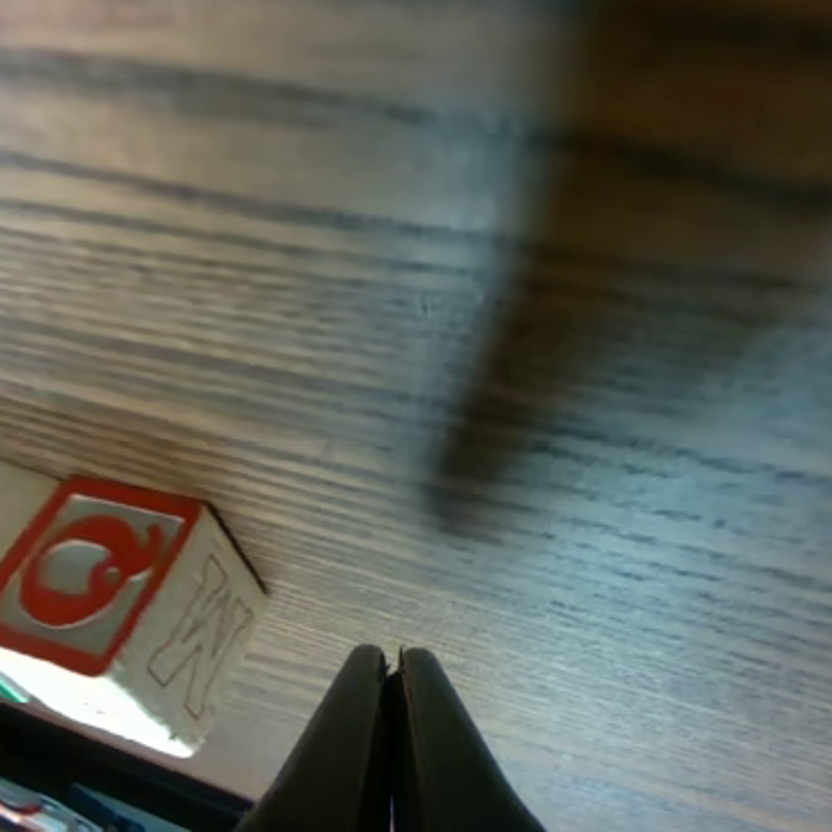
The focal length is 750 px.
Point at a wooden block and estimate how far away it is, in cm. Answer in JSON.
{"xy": [121, 602], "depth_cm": 10.6}
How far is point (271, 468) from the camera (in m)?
0.101
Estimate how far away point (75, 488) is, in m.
0.123
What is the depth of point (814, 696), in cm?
9.7
